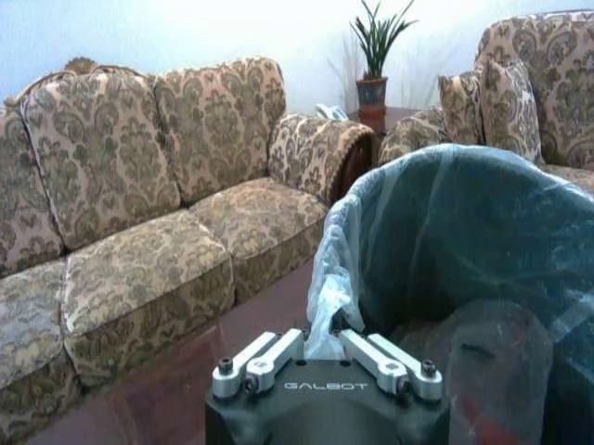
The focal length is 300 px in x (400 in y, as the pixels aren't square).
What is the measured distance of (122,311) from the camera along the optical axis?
3.303 ft

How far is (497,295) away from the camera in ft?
0.90

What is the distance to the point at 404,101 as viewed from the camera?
315.9 cm

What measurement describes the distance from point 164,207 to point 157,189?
3.04 inches

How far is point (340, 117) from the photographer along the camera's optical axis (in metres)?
2.29

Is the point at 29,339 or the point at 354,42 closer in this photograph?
the point at 29,339

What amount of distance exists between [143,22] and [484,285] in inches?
78.62

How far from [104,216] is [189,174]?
433mm

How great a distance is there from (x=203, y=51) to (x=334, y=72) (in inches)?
44.06

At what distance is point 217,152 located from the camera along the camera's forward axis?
1.71 metres

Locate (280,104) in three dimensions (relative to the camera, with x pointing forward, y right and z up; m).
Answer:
(1.926, -0.120, 0.573)

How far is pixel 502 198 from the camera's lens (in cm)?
25.6

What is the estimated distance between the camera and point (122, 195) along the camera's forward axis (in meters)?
1.49

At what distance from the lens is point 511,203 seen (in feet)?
0.83

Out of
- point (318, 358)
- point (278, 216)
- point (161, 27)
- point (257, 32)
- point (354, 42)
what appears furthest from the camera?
point (354, 42)

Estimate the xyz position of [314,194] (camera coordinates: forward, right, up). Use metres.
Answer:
(1.533, 0.074, 0.114)

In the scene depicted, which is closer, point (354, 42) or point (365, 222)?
point (365, 222)

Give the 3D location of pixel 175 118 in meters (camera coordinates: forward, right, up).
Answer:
(1.605, -0.657, 0.423)

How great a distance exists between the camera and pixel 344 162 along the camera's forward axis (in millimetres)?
1498

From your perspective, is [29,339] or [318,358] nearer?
[318,358]

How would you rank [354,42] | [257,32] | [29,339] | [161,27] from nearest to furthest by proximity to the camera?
[29,339], [161,27], [257,32], [354,42]

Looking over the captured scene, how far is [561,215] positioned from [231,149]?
1.67m

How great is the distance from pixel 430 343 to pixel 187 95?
5.396 ft
